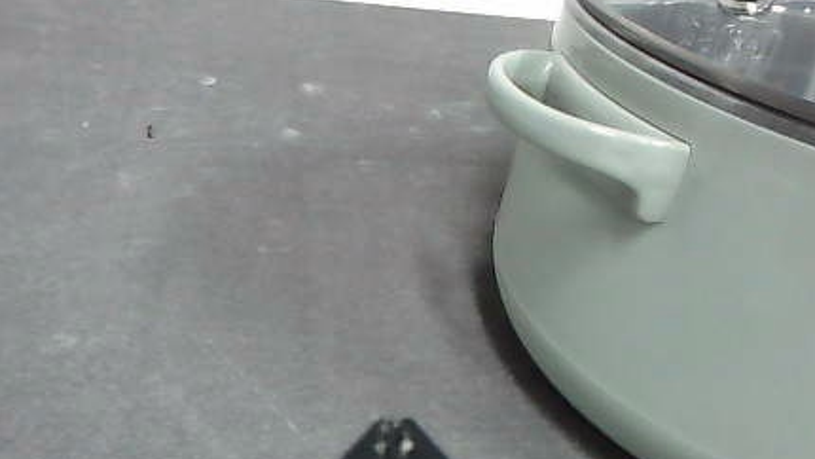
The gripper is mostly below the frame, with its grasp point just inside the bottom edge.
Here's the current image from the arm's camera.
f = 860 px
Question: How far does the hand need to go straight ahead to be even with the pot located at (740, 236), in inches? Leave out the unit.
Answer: 4.1

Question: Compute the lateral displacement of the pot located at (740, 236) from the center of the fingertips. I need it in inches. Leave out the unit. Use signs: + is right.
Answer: 3.6

